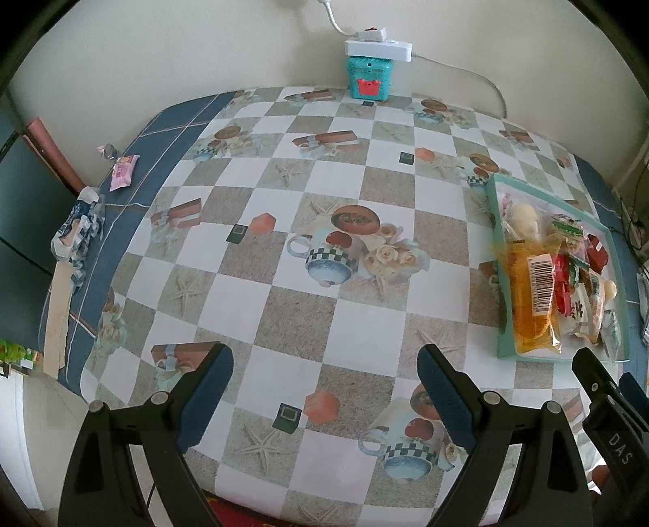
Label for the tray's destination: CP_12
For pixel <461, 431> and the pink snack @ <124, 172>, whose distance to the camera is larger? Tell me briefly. I think the pink snack @ <124, 172>.
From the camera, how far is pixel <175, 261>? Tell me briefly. That's 10.5 inches.
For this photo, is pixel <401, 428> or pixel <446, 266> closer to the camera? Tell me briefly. Going with pixel <401, 428>.
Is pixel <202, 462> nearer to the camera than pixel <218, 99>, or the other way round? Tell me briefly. Looks like pixel <202, 462>.
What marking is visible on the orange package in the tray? A black-and-white barcode
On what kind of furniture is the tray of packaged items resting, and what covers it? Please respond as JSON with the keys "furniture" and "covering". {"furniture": "table", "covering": "printed tablecloth"}
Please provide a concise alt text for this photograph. Black gripper arms reach toward a table on which a tray of assorted packaged snacks sits at the right.
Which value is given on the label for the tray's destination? The label for the tray's destination gives the value CP_12.
